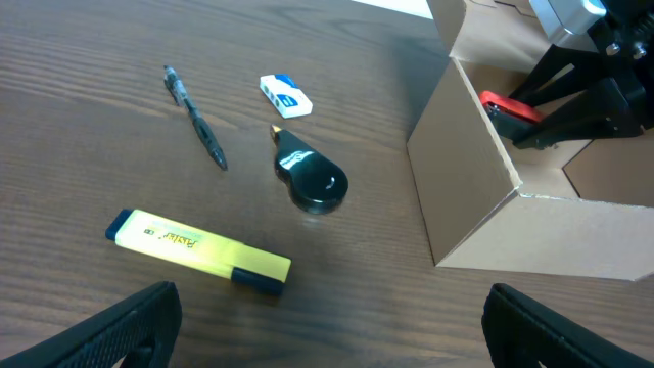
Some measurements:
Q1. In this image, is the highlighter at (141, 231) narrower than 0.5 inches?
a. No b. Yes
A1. a.

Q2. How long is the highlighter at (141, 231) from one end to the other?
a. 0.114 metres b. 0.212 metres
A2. a.

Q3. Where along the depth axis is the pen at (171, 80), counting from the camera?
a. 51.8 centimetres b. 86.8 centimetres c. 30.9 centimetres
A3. c.

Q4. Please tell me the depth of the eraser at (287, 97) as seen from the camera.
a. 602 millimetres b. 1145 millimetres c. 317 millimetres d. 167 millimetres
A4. c.

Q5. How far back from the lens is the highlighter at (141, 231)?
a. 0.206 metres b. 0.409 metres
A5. a.

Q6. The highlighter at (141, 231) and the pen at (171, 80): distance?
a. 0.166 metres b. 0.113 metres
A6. a.

